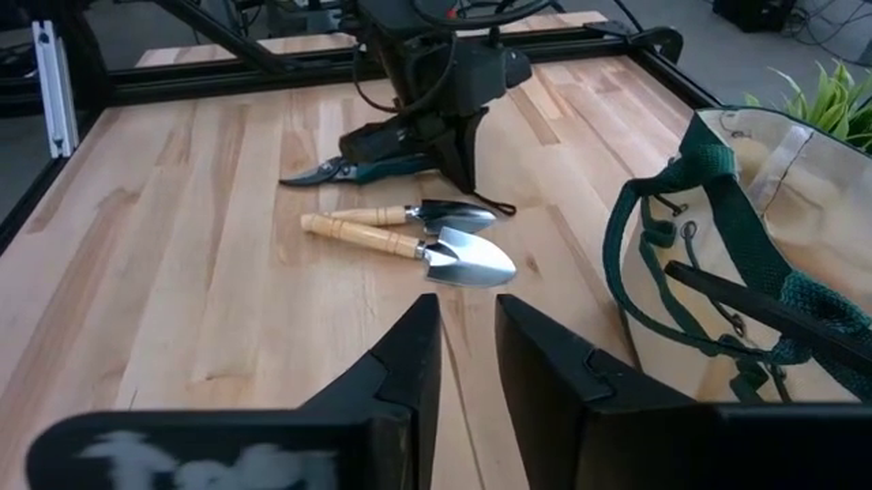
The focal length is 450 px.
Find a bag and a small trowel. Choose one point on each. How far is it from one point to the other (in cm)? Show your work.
Bag: at (758, 183), depth ≈ 26.3 cm
Small trowel: at (468, 260), depth ≈ 35.5 cm
Offset in the image plane ≈ 17.5 cm
Depth offset = 35.5 - 26.3 = 9.2 cm
Distance = √(offset in the image plane² + depth offset²) = √(17.5² + 9.2²) = 19.8 cm
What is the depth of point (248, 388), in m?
0.29
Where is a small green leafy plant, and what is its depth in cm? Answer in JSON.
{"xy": [837, 113], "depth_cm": 24.4}
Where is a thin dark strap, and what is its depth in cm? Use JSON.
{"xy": [507, 208], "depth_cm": 40.8}
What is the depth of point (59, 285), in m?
0.36
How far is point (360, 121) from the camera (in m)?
0.53
